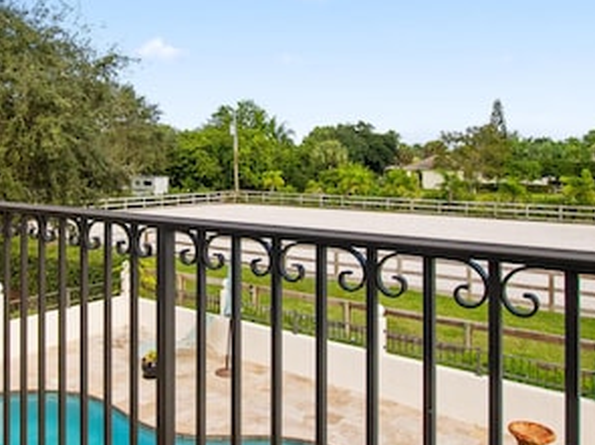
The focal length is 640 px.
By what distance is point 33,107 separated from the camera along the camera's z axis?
439 inches

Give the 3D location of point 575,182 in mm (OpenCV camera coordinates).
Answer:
(10504, -1718, 27087)

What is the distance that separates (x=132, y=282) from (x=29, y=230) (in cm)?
65

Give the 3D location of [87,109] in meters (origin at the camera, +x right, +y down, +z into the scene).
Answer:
(-4.22, -2.27, 12.33)

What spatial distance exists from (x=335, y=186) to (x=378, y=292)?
28.8 meters

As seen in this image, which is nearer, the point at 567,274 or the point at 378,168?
the point at 567,274

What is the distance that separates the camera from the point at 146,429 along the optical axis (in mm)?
6402

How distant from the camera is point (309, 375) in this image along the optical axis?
9.44 meters

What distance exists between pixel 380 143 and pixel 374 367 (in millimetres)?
42711

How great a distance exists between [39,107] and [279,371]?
11.2 m

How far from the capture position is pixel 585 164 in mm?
32964

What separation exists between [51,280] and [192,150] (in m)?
21.4

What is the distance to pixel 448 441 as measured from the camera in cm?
780

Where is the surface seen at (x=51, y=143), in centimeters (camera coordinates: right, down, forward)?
(-442, -140, 1095)

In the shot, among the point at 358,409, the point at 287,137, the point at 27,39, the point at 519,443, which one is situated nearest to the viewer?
the point at 519,443

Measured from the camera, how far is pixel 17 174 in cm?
1142

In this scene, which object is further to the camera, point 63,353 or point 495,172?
point 495,172

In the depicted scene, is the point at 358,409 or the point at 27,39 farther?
the point at 27,39

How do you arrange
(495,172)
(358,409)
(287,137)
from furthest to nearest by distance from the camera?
(287,137)
(495,172)
(358,409)

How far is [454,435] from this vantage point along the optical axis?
7.95m

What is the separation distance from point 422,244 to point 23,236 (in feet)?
4.41

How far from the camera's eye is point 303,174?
33.5 metres

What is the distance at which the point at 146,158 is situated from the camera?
78.1ft
